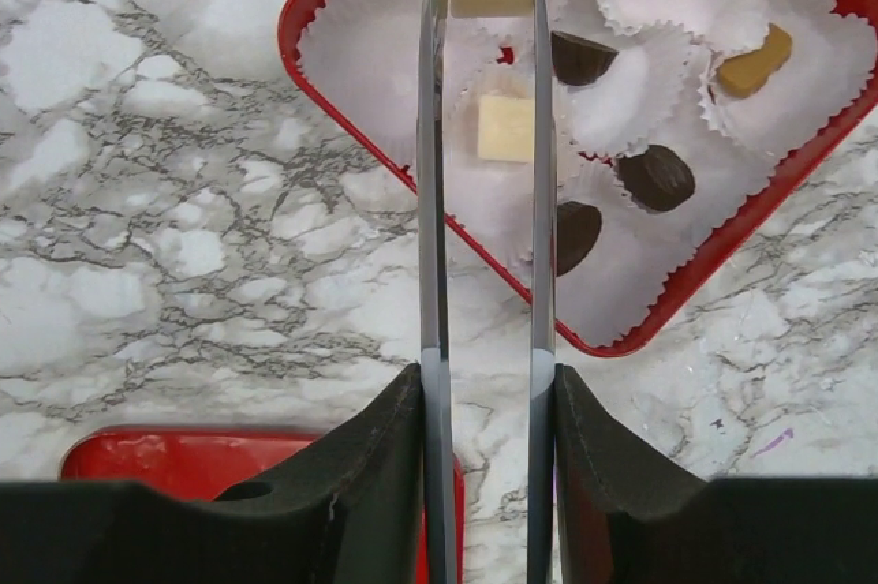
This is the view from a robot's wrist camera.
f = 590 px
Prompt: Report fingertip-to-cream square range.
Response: 14.2 cm

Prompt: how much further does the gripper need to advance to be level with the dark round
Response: 12.9 cm

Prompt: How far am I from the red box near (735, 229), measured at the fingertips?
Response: 14.4 cm

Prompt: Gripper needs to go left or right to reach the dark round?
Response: right

